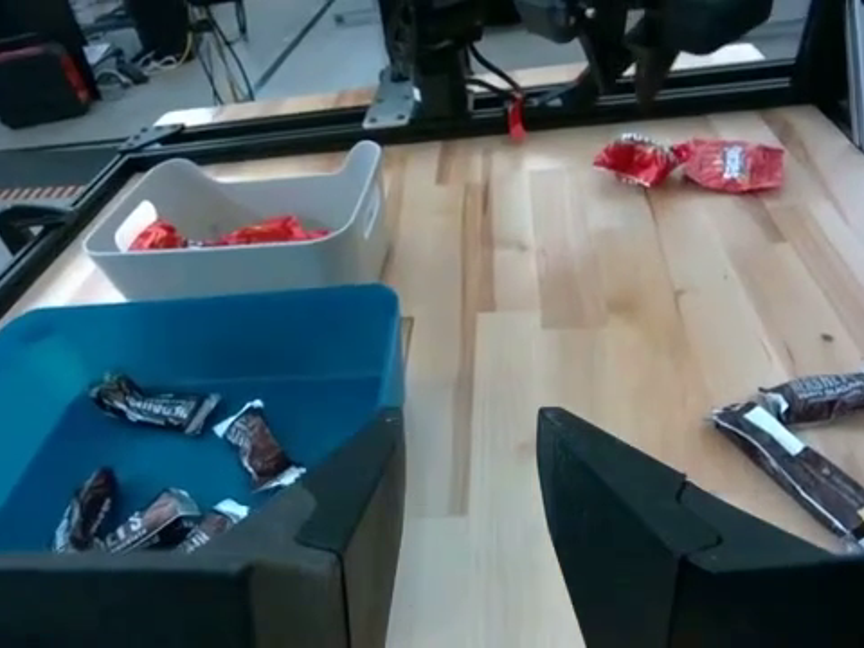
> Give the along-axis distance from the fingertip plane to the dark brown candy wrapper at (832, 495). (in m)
Close to 0.124 m.
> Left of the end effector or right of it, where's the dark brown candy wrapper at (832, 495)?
Confirmed: right.
